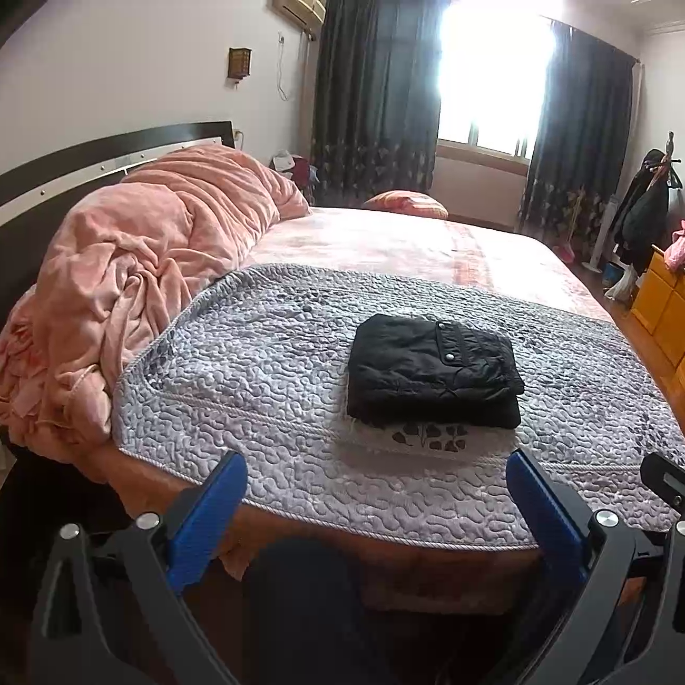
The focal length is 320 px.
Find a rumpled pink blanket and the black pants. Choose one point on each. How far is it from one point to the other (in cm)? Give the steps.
Rumpled pink blanket: pixel (128, 278), depth ~ 55.8 cm
Black pants: pixel (432, 368), depth ~ 54.4 cm
Difference in the image plane ~ 68.7 cm
Depth difference = 55.8 - 54.4 = 1.4 cm
Total distance = sqrt(difference in the image plane**2 + depth difference**2) = sqrt(68.7**2 + 1.4**2) = 68.7 cm
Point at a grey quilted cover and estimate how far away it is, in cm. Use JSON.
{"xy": [251, 368], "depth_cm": 63.9}
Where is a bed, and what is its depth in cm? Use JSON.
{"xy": [377, 237], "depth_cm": 133.8}
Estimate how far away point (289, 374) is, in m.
0.641
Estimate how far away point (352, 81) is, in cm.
234.6
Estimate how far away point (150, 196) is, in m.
0.633
